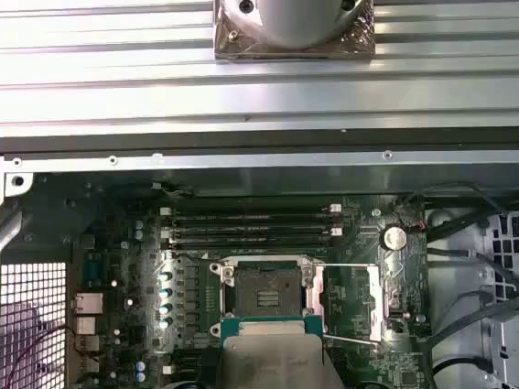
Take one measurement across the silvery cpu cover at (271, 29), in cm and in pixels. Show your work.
Real size ≈ 15.6 cm
Endpoints: (214, 29), (373, 29)
Apparent size = 373 - 214 = 159 px
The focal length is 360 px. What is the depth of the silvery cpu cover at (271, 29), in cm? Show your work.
Depth = focal length · real size / apparent size = 360 · 15.6 / 159 = 35.3 cm
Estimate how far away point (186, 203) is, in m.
0.329
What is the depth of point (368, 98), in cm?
35.9
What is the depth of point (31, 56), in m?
0.369
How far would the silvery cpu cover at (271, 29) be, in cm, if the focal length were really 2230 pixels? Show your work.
Depth = focal length · real size / apparent size = 2230 · 15.6 / 159 = 218.8 cm
